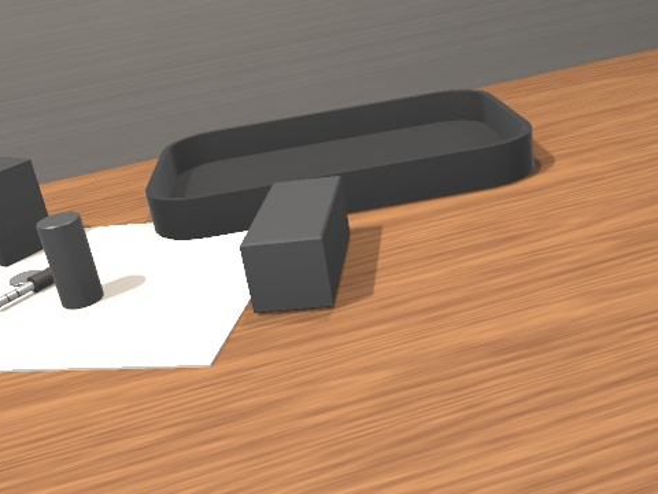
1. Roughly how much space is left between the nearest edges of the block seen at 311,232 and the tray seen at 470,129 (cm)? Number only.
3.4
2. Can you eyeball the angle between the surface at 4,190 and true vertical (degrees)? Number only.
0
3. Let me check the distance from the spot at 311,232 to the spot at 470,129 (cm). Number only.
33.1
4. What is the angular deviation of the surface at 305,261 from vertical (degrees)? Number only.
0
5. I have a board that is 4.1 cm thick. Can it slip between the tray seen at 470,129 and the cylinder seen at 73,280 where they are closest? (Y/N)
Y
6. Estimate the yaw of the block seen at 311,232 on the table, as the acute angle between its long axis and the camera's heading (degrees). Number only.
11
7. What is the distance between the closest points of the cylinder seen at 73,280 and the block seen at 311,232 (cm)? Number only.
11.1
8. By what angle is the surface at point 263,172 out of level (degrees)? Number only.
0
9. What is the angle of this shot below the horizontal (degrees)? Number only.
23
